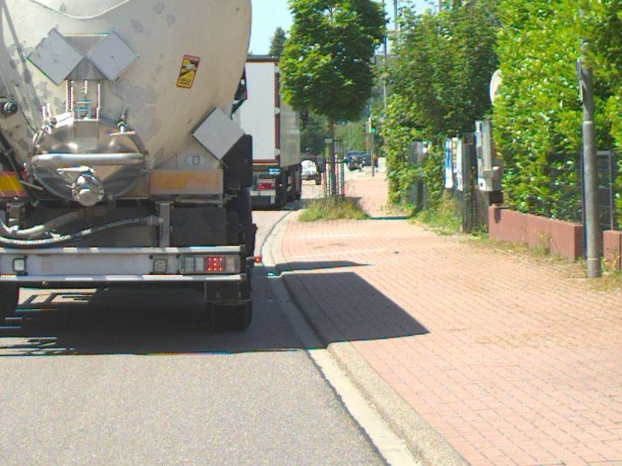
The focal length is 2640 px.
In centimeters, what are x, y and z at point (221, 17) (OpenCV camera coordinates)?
(-65, -157, 1936)

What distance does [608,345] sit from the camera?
1905cm

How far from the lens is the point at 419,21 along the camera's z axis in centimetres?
4886

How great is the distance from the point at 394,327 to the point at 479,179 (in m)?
24.5

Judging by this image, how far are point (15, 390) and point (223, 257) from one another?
2669 millimetres

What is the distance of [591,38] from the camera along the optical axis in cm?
3168

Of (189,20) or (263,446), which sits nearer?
(263,446)

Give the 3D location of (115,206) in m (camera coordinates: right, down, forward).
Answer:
(-1.62, -0.22, 21.81)

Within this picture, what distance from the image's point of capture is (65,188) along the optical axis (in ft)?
64.5

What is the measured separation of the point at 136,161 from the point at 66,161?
0.50 m

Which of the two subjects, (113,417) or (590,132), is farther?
(590,132)

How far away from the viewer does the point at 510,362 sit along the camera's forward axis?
17822 millimetres

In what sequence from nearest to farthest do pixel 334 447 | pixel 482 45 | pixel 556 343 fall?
pixel 334 447
pixel 556 343
pixel 482 45

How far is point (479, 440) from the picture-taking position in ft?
43.8

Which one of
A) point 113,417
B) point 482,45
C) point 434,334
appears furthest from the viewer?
point 482,45

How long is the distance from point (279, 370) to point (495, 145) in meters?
26.3

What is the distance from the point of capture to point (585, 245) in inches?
1257

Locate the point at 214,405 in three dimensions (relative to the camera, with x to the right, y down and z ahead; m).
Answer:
(-0.57, 1.02, 15.70)

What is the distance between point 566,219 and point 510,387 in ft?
58.6

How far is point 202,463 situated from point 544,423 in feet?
6.63

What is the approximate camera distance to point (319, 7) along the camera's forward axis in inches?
2139

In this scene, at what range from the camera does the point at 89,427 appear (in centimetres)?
1466

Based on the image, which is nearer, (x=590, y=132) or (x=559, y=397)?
(x=559, y=397)
